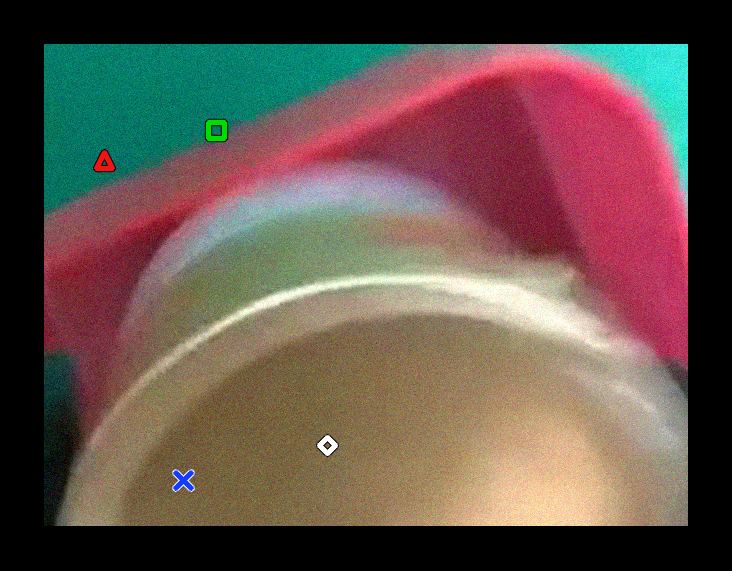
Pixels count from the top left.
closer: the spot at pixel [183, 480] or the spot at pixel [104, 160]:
the spot at pixel [183, 480]
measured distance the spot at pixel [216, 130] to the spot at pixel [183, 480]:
13 cm
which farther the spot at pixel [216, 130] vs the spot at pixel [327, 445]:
the spot at pixel [216, 130]
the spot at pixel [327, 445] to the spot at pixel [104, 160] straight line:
13 cm
